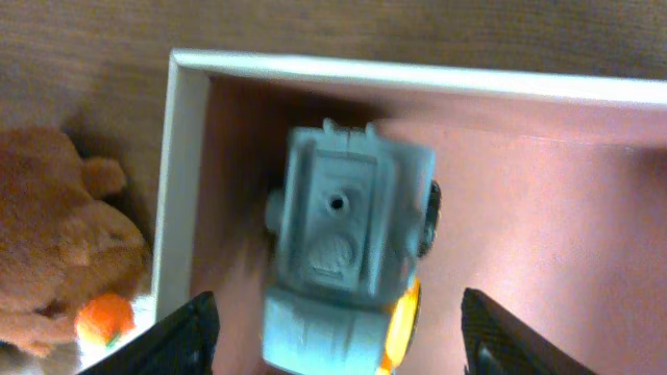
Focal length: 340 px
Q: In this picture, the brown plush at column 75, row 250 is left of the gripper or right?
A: Easy: left.
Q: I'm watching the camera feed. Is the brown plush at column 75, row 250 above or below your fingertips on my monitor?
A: In the 2D image, the brown plush at column 75, row 250 is above the fingertips.
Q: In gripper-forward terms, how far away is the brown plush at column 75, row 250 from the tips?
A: 2.0 inches in the pointing direction.
